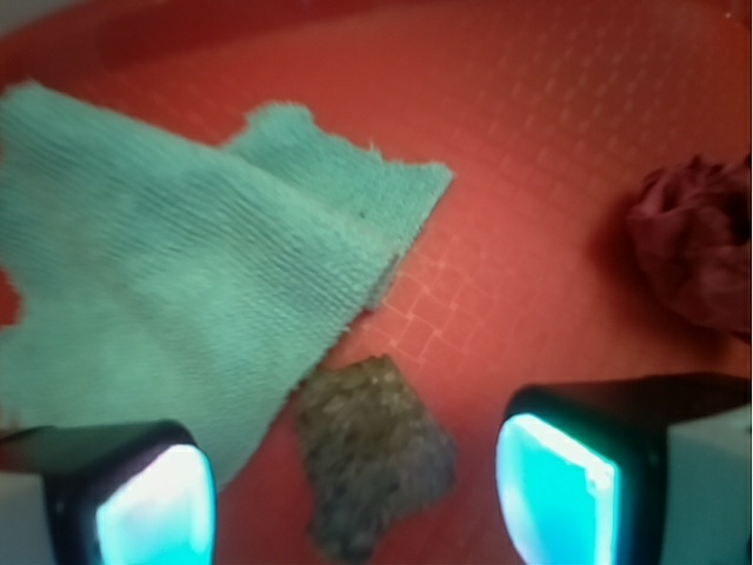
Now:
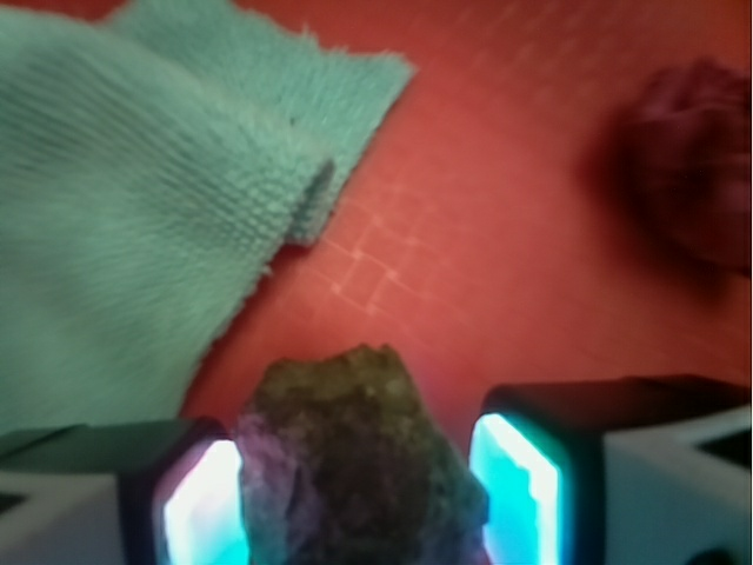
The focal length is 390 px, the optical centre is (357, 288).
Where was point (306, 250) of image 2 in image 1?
[371, 312]
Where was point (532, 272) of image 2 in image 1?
[553, 333]
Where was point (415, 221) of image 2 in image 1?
[457, 290]
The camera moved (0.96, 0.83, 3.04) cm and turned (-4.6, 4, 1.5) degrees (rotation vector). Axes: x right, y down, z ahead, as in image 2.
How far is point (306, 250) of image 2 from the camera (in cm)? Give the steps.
In image 1: (371, 312)
Lens distortion: small
With the camera's turn undone = (371, 312) rotated by (4.6, -4, -1.5) degrees = (344, 281)
Shift in x = 344 − 306 = 38 px
Pixels from centre = 344 − 357 = -13 px
Depth = (focal length × move right − pixels from centre × move ahead) / shift = (390 × 0.96 − (-13) × 3.04) / 38 = (374.4 − (-39.52)) / 38 = 413.92 / 38 = 10.9 cm
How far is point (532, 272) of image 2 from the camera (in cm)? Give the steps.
In image 1: (553, 333)
Lens distortion: small
With the camera's turn undone = (553, 333) rotated by (4.6, -4, -1.5) degrees = (520, 296)
Shift in y = 296 − 272 = 24 px
Pixels from centre = 296 − 288 = 8 px
Depth = (focal length × move down − pixels from centre × move ahead) / shift = (390 × 0.83 − 8 × 3.04) / 24 = (323.7 − 24.32) / 24 = 299.38 / 24 = 12.5 cm
